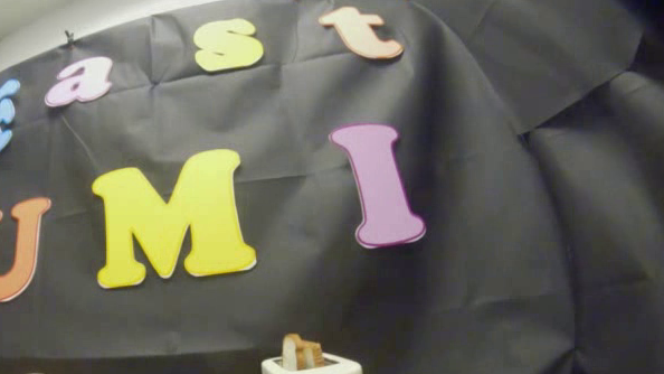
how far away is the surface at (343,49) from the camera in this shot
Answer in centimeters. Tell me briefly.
From the lens, the surface at (343,49) is about 99.2 cm away.
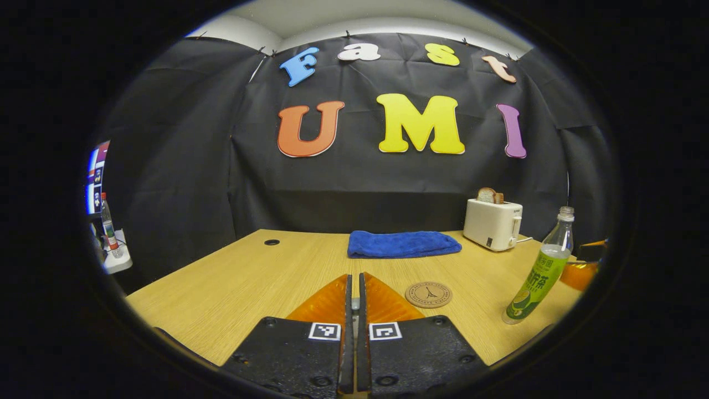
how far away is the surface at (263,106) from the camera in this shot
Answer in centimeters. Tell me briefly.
From the lens, the surface at (263,106) is about 68.7 cm away.
